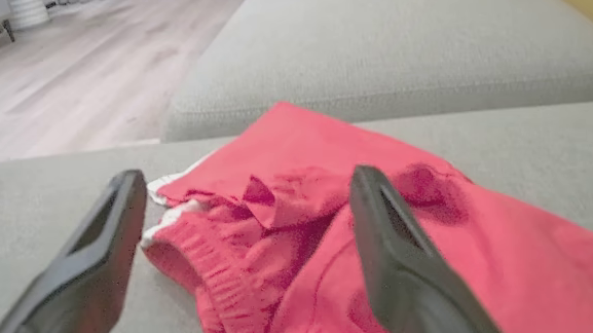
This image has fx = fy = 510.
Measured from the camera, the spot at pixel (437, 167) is 258 mm away.
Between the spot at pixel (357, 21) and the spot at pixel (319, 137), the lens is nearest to the spot at pixel (319, 137).
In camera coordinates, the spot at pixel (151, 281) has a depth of 262 mm.
